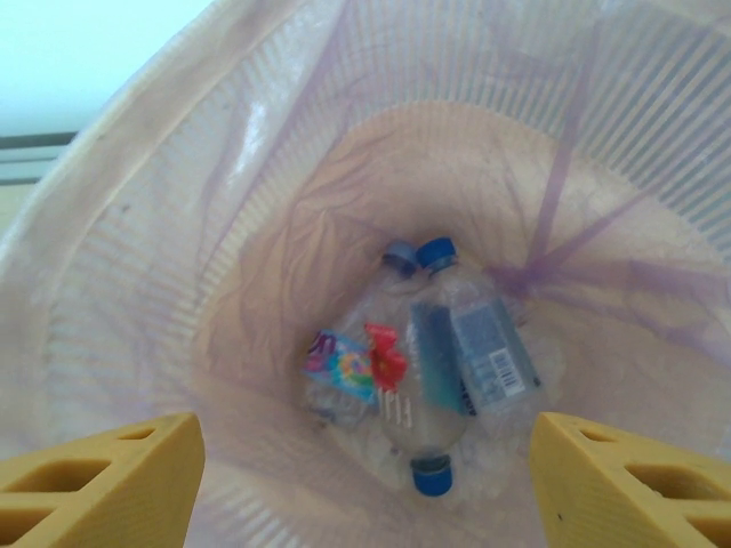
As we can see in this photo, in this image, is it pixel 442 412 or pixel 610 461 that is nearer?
pixel 610 461

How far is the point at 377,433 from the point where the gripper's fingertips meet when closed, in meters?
0.29

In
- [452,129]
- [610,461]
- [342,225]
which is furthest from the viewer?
[342,225]

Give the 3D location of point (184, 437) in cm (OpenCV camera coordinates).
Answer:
(-3.4, 3.2, 8.6)

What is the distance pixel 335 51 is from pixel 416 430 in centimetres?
25.6

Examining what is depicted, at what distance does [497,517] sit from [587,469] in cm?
34.0

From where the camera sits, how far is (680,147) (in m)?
0.19

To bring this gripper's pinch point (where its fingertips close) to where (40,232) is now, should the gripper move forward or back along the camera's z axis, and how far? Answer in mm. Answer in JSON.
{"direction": "forward", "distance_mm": 56}

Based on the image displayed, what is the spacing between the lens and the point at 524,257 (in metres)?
0.34

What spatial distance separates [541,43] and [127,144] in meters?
0.17

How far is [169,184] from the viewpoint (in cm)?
19.3

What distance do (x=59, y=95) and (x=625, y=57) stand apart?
22.38 inches

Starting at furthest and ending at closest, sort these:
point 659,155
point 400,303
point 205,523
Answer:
point 400,303
point 659,155
point 205,523

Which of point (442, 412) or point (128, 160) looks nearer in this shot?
point (128, 160)

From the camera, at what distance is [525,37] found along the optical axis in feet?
0.63

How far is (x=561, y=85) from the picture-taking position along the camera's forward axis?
20.5 cm

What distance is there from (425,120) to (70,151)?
0.19 meters

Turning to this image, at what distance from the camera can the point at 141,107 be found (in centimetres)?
16.6

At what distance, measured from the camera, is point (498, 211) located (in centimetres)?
31.4

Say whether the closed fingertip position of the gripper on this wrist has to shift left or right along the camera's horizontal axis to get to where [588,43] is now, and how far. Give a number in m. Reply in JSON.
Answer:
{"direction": "right", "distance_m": 0.091}

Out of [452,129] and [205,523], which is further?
[452,129]

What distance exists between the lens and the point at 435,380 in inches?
13.04

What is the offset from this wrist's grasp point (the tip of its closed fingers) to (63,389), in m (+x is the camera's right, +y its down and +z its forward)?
(-0.105, 0.007, 0.061)

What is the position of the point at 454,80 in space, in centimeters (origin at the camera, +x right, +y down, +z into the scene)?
(4.8, -9.9, 23.3)

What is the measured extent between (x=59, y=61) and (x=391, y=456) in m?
0.51

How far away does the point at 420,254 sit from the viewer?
383mm

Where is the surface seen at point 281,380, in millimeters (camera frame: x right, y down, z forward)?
(-58, 79, 323)
